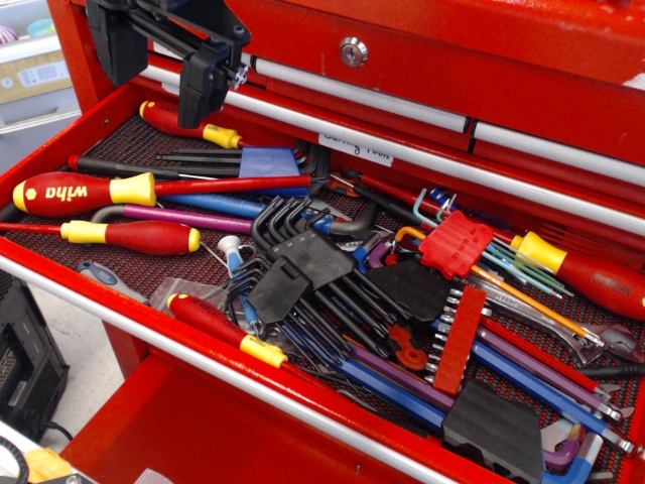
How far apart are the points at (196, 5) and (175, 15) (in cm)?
1.3
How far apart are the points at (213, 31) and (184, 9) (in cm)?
1.9
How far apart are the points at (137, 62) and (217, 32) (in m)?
0.09
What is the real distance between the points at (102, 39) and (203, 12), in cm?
6.4
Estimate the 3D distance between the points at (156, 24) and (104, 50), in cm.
3.8
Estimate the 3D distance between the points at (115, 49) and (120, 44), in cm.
0.4
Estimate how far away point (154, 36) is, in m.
0.30
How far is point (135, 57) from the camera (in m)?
0.34
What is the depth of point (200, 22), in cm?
27.9
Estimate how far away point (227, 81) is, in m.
0.30
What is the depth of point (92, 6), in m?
0.30
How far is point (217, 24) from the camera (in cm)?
28.1
